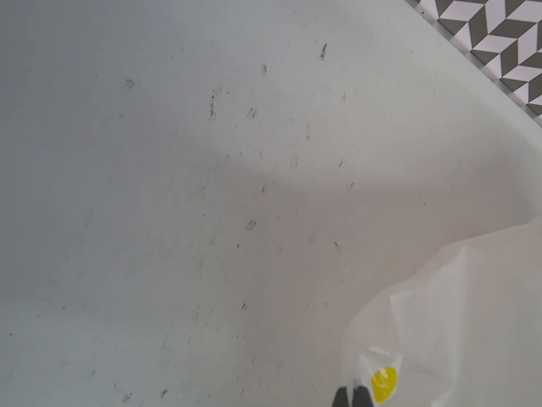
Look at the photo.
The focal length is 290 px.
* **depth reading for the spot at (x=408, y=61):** 0.262 meters
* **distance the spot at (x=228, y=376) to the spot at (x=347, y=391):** 0.098 meters
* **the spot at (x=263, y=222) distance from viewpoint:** 0.188 meters
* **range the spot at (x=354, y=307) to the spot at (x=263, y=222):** 0.082 meters
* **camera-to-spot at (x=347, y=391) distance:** 0.082 meters
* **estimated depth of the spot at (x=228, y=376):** 0.161 meters
